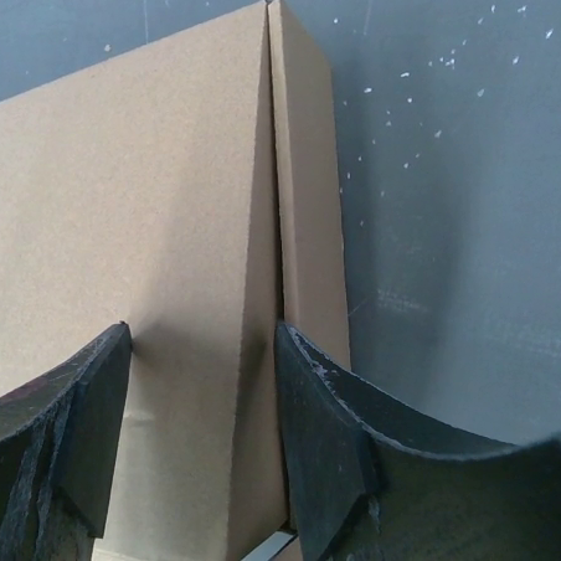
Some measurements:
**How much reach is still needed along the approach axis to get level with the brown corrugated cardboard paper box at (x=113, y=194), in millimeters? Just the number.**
51

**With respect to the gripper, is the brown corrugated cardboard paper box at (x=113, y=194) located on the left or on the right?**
left

